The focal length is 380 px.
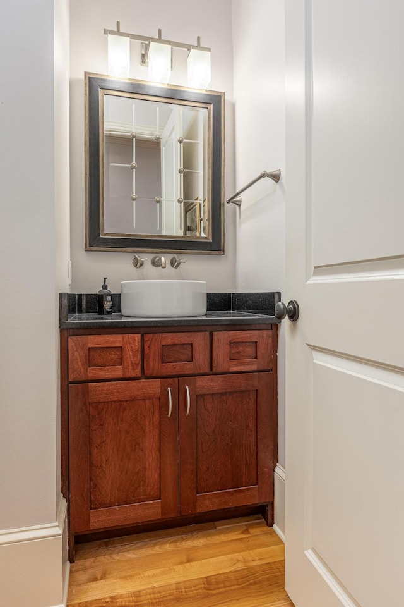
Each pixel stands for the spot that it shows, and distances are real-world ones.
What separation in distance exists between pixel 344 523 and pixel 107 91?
2.02m

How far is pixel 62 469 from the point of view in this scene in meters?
1.32

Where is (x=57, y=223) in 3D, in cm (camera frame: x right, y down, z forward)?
(-47, -26, 125)

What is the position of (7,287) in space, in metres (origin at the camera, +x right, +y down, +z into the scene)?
(-0.57, -0.05, 1.12)

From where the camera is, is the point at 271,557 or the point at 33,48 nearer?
the point at 33,48

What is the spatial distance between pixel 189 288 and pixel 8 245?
2.26 feet

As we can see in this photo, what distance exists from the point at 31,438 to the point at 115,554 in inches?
23.4

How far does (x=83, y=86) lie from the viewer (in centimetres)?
187

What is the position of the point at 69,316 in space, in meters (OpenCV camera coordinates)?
(-0.57, 0.06, 1.64)

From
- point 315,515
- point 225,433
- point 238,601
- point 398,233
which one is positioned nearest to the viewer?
point 398,233

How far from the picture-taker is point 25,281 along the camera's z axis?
3.70 feet

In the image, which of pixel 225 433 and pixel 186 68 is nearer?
pixel 225 433

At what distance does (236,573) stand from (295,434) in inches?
23.9

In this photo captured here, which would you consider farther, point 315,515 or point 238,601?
point 238,601

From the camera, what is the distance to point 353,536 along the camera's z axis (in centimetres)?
81

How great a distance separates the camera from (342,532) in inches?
33.5

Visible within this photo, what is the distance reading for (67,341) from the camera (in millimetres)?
1339

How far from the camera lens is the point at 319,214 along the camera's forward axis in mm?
931

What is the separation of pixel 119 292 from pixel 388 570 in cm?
152

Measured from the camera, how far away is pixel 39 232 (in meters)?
1.14

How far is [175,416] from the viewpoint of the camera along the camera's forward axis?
145 centimetres

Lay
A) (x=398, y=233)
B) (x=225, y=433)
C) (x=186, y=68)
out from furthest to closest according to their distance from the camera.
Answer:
(x=186, y=68) > (x=225, y=433) > (x=398, y=233)

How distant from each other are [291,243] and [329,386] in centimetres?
41
